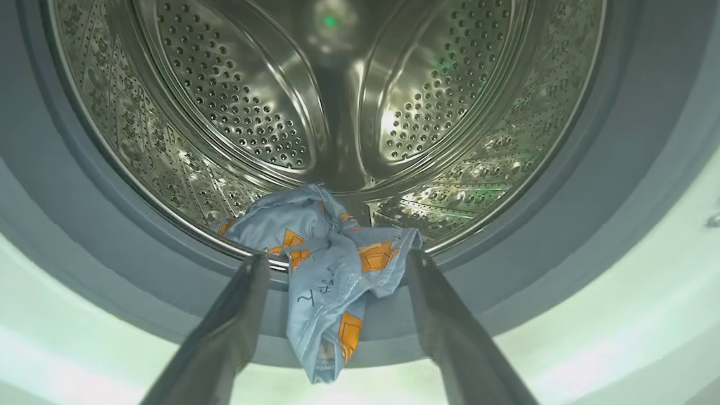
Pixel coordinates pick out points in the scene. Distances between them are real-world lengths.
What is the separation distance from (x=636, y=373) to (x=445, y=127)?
14.84 inches

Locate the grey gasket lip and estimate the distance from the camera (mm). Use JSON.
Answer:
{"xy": [385, 327], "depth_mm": 222}

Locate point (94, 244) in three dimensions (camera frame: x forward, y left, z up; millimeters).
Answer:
(164, 131, -21)

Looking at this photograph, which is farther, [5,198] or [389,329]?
[389,329]

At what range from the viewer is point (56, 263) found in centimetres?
15.7

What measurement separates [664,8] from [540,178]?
0.380ft

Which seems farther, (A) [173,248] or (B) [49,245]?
(A) [173,248]

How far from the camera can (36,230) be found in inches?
5.81

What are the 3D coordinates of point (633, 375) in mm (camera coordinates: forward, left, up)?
(220, -172, -109)

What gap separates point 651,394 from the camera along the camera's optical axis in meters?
0.239

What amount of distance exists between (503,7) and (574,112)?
0.280 metres

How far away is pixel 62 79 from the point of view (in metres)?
0.171

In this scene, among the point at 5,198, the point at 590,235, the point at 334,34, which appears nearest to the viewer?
the point at 5,198

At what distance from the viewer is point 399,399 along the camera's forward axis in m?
0.244

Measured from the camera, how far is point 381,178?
1.842 ft

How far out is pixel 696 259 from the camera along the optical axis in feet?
0.618

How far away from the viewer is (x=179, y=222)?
24.6cm

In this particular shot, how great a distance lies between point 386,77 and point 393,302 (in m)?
0.322
